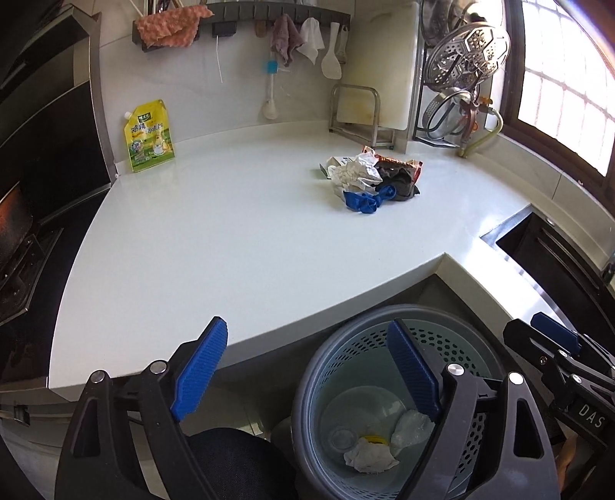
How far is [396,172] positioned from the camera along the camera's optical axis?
318mm

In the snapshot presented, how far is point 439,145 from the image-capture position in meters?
0.506

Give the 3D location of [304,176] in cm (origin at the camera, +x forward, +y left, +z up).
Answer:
(40.0, 0.5, 14.2)

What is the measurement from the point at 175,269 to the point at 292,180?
0.245 metres

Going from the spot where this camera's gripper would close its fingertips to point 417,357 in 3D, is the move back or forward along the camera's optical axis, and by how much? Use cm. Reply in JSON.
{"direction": "back", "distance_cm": 5.2}

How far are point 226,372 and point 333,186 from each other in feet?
1.025

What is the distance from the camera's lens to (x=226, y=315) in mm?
189

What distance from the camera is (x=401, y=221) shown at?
0.305m

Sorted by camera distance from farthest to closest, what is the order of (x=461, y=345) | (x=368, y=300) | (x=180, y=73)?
1. (x=180, y=73)
2. (x=461, y=345)
3. (x=368, y=300)

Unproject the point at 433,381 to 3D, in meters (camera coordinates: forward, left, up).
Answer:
(0.066, -0.044, -0.043)

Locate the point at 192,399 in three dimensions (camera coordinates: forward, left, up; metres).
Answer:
(0.068, 0.043, -0.053)

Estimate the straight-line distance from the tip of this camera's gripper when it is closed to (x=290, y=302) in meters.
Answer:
0.073

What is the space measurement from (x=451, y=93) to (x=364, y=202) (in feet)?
1.428

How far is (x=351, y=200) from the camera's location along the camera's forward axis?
1.013 ft

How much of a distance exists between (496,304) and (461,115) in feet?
1.737

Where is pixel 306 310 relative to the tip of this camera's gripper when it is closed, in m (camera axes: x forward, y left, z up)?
(0.066, 0.000, -0.010)

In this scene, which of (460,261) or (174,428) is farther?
(460,261)

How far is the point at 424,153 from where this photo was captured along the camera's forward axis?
585 millimetres

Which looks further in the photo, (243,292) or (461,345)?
(461,345)

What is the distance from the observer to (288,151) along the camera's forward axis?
514mm

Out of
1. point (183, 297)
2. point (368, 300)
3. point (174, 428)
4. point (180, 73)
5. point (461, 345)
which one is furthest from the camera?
point (180, 73)

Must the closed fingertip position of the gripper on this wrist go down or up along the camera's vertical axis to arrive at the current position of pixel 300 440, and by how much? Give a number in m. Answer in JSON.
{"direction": "down", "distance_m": 0.132}

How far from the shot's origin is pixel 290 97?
0.581 m

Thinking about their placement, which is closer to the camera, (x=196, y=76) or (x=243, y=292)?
(x=243, y=292)

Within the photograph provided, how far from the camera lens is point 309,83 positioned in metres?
0.570

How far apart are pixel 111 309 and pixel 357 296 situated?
0.832 feet

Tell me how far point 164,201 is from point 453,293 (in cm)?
46.9
